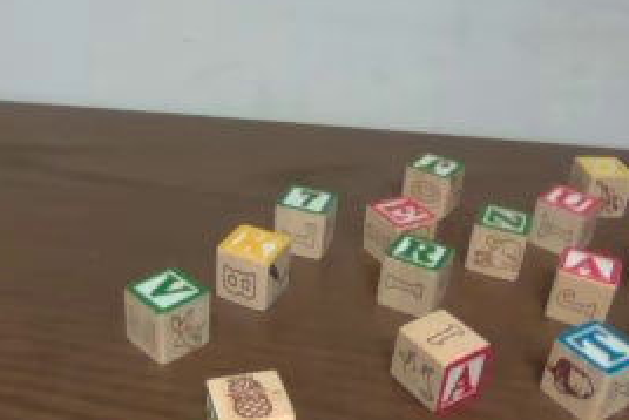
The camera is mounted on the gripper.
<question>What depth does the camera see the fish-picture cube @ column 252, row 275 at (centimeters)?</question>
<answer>39.1 centimeters</answer>
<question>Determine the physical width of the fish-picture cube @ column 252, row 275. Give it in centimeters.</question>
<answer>3.7 centimeters</answer>
